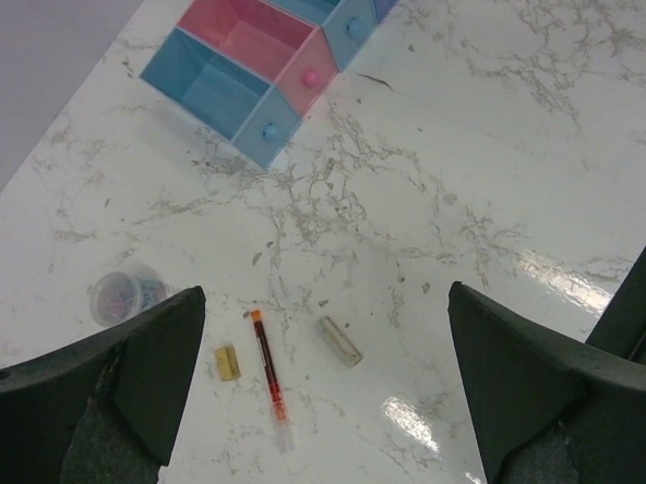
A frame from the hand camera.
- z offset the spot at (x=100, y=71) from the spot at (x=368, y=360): 199mm.
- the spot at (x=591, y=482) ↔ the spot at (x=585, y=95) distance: 448mm.
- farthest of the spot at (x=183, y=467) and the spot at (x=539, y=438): The spot at (x=183, y=467).
